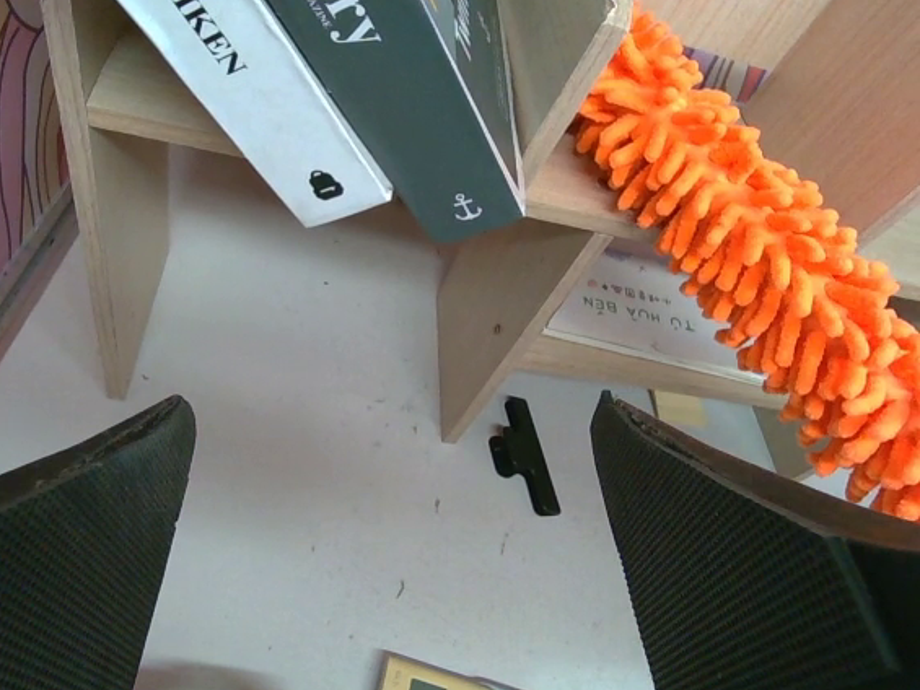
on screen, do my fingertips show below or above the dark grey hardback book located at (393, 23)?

below

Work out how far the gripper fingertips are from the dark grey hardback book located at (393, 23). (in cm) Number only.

11.1

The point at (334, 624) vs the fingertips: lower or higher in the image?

lower

